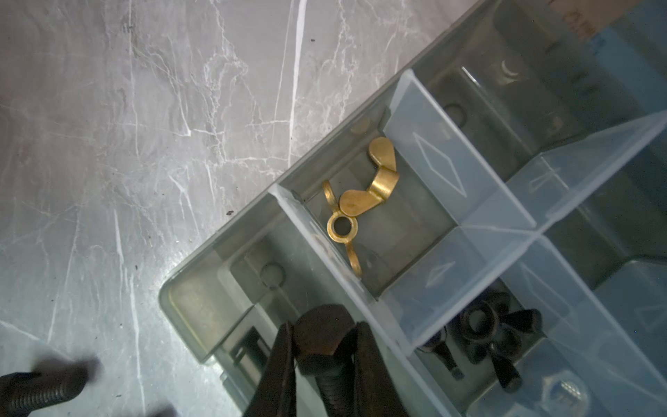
gripper translation to the case at <188, 325>: Left by 5.5 cm, up by 0.2 cm, forward by 0.3 cm.
finger-to-black screw at <323, 348> gap: 1.5 cm.
